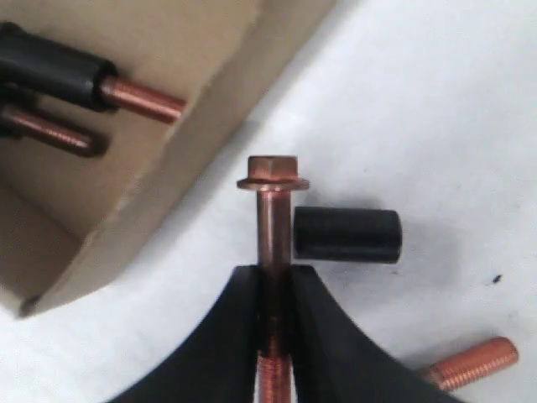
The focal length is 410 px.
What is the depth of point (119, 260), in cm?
13.5
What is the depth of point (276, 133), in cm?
15.0
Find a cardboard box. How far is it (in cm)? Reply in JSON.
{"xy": [159, 180], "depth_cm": 11.8}
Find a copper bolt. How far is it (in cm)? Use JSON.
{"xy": [273, 202], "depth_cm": 10.5}
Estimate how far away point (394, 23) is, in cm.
14.9
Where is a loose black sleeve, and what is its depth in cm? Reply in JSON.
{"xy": [346, 236], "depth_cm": 13.0}
